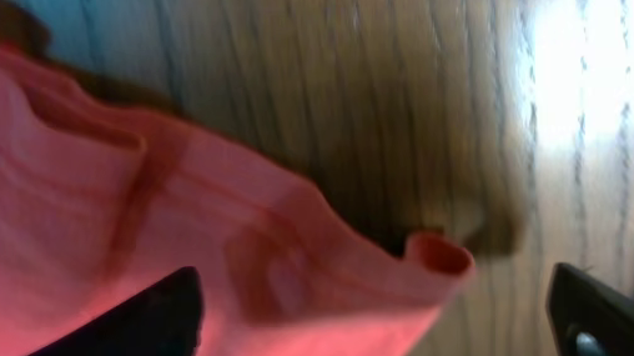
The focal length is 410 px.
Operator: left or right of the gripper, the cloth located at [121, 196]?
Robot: Left
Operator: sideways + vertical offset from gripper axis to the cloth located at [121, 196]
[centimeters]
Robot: 5.6 centimeters left, 2.5 centimeters up
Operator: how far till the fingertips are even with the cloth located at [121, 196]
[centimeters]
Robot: 0.5 centimeters
